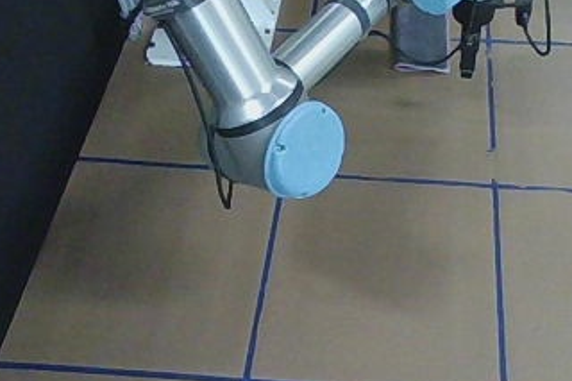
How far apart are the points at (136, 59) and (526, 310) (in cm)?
96.2
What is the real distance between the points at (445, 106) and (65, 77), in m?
0.802
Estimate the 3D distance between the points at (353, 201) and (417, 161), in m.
0.154
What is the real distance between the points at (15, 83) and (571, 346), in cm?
106.8
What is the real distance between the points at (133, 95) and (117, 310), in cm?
48.4
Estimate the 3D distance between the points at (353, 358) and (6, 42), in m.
0.810
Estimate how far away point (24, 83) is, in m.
1.231
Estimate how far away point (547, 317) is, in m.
1.085
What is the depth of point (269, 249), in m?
1.156
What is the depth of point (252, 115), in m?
0.735
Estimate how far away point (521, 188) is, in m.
1.233
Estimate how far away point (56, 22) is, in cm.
132.2
